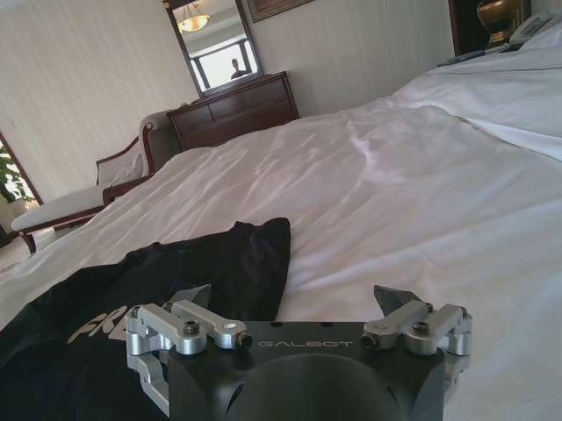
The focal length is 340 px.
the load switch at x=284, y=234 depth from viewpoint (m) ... not in frame
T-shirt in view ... YES
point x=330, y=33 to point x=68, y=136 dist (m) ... 3.02
